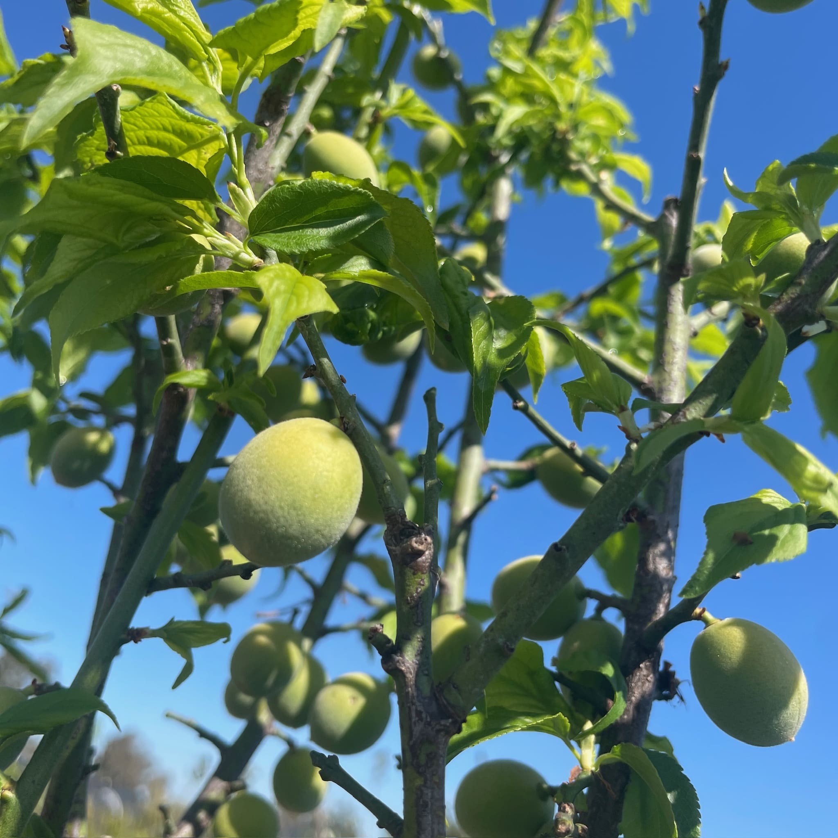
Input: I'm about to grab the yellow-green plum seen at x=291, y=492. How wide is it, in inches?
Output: 1.5in
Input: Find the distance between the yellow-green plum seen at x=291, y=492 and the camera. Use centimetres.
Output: 27.2cm
